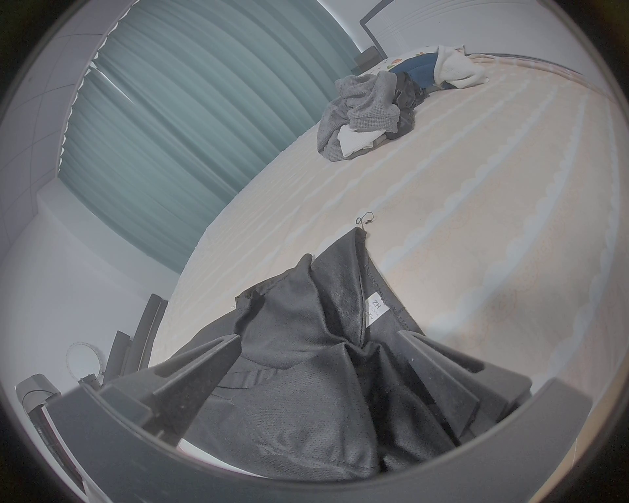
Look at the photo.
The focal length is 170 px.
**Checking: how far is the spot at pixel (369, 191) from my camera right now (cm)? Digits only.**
22.6

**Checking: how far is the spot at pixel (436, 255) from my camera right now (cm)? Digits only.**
12.4

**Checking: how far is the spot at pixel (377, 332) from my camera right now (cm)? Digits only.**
11.8

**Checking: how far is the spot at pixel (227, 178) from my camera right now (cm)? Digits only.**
142.6

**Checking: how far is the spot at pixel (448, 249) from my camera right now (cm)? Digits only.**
11.9

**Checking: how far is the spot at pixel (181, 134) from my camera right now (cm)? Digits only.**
105.7

